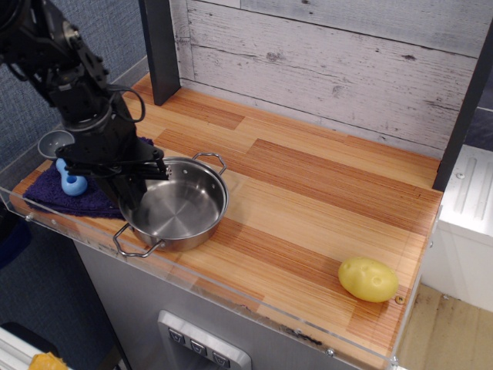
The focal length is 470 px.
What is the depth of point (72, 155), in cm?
41.2
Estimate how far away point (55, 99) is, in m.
0.346
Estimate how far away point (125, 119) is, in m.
0.406
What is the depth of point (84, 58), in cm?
32.8
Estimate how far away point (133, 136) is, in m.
0.414
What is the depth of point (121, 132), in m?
0.399
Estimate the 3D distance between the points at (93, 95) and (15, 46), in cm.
8.2
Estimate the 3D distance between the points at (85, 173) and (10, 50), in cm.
16.2
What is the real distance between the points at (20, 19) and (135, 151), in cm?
16.7
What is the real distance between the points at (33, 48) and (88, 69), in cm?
5.0
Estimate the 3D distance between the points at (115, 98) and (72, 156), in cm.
6.9
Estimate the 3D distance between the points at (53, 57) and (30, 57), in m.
0.015
